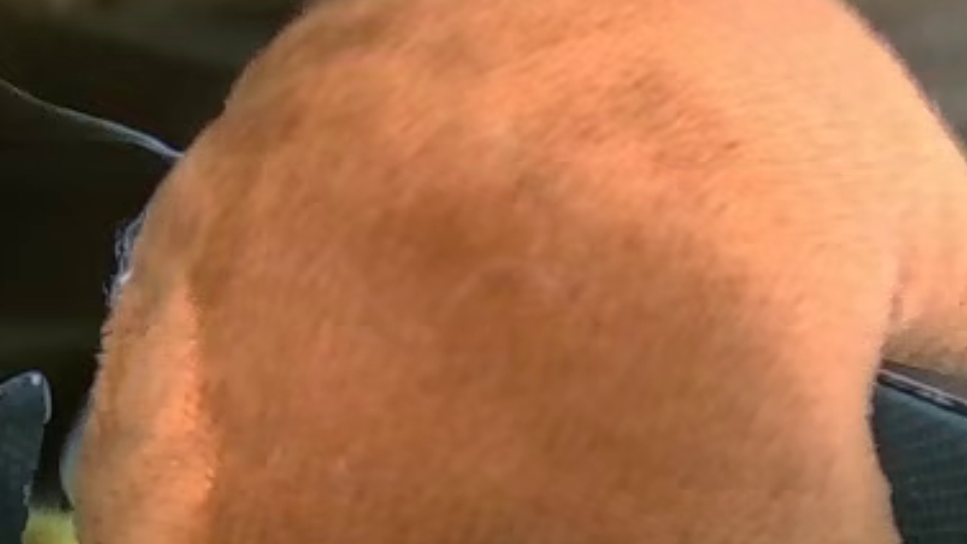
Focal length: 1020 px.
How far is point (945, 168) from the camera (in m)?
0.09
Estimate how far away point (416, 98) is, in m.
0.08
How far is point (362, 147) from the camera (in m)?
0.08
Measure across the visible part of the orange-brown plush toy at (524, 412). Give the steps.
Physical size ~ 6.3 cm
Endpoints: (103, 352), (875, 462)
Size in pixels = sqrt((875 - 103)**2 + (462 - 352)**2) = 780 px
